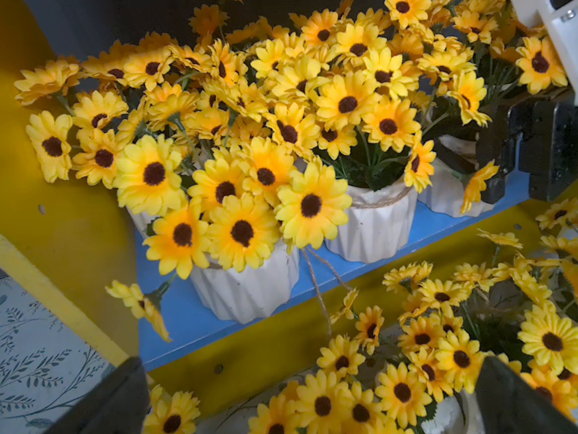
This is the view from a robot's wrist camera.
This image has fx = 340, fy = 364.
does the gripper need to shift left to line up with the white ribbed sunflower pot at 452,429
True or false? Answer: false
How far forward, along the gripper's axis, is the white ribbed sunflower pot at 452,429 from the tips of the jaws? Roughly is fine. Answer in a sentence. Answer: The gripper's remaining advance to be level with the white ribbed sunflower pot at 452,429 is 10 cm.
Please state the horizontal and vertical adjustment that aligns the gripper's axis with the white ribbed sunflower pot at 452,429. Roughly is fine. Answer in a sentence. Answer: The in-plane displacement from the gripper axis to the white ribbed sunflower pot at 452,429 amounts to 12 cm right and 21 cm down.
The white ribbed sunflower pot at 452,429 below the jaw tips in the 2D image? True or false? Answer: True.
